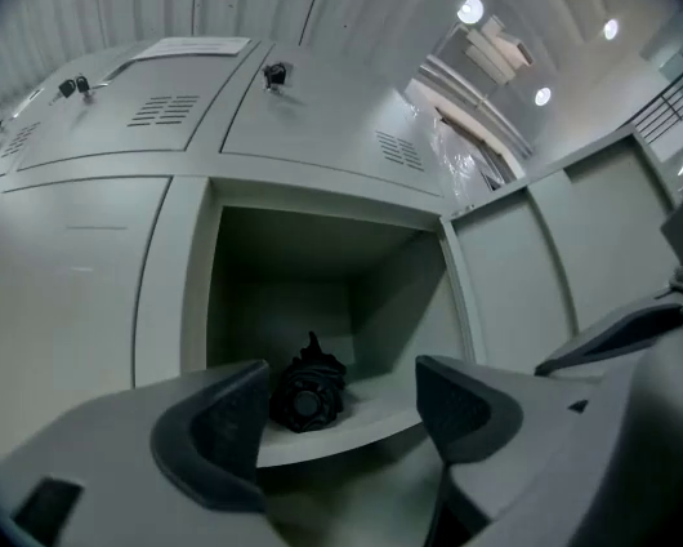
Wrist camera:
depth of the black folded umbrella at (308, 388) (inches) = 6.7
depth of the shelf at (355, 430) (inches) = 6.2
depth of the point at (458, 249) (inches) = 7.7
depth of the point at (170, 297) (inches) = 3.7
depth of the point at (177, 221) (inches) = 4.2
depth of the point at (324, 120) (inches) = 7.6
